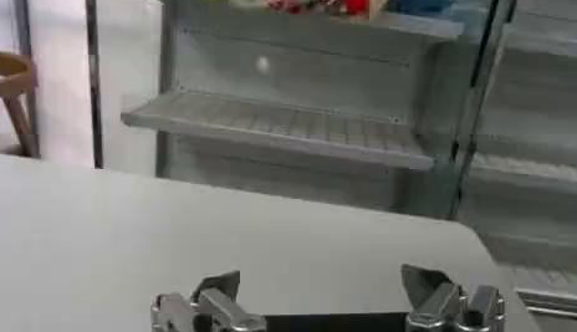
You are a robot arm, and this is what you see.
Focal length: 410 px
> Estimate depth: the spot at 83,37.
It's roughly 69.8 in from the lens.
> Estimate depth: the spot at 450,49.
It's roughly 46.0 in from the lens.
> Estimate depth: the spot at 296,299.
It's roughly 15.7 in from the lens.
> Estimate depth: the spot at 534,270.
It's roughly 51.5 in from the lens.
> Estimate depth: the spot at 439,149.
It's roughly 45.0 in from the lens.
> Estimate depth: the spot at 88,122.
It's roughly 74.2 in from the lens.
